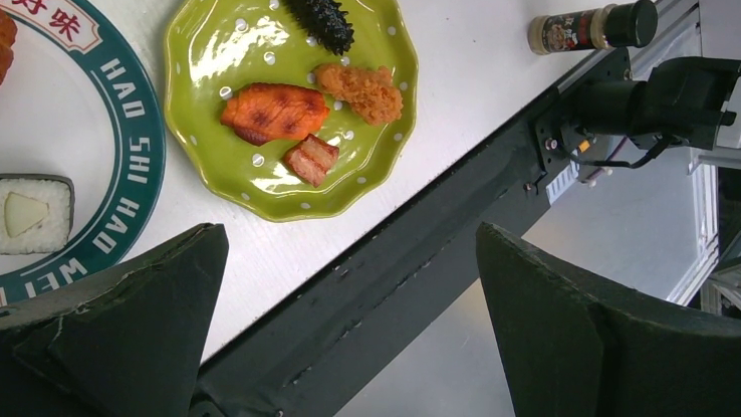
the black-capped spice bottle at <618, 25> grip opening: 3.5 centimeters
the sushi roll at <23, 201>/the green plate at <239, 44> farther from lens: The green plate
the black-capped spice bottle at <618, 25> camera depth: 37.9 centimeters
dist the sushi roll at <23, 201> to the green plate at <239, 44>: 15.5 centimeters
